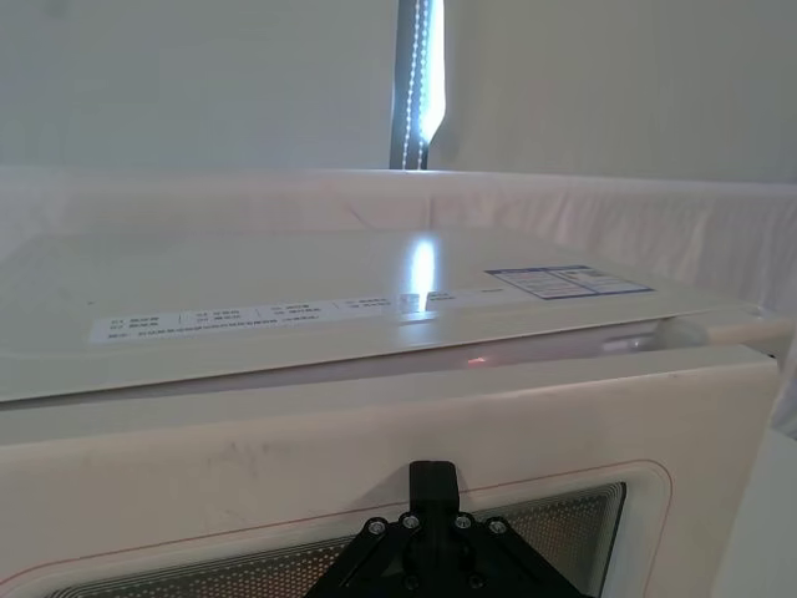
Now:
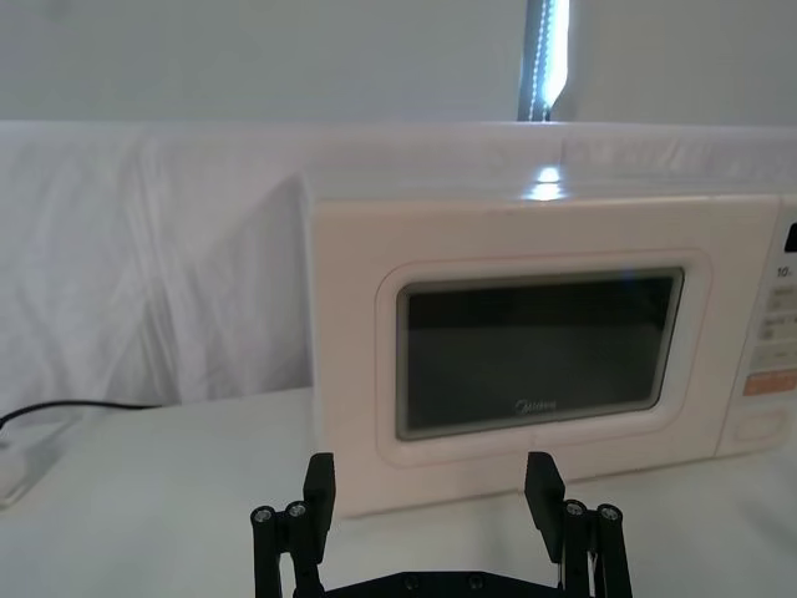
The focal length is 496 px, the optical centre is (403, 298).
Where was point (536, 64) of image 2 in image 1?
[409, 94]
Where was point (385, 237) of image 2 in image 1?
out of view
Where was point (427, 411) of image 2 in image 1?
out of view
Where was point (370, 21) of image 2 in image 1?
[194, 29]
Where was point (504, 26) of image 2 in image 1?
[371, 48]
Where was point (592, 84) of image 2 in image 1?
[474, 120]
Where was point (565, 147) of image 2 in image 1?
[435, 205]
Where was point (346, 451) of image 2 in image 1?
out of view
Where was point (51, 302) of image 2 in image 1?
out of view
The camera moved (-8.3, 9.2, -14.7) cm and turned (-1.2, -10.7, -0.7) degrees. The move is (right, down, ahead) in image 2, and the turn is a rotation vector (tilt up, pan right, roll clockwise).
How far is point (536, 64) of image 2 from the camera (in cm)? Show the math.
Same point in image 1: (409, 94)
Lens distortion: small
Corrected for the turn = (409, 94) rotated by (1.2, 10.7, 0.7) degrees = (506, 78)
Parallax in x = 506 − 536 = -30 px
Pixels from centre = 506 − 403 = 103 px
Depth = (focal length × move right − pixels from centre × move ahead) / parallax = (496 × (-8.3) − 103 × (-14.7)) / (-30) = (-4116.8 − (-1514.1)) / (-30) = -2602.7 / (-30) = 86.8 cm
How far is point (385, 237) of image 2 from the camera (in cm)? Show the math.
Same point in image 1: out of view, so can't triangulate
Depth by eye ≈ 30.7 cm
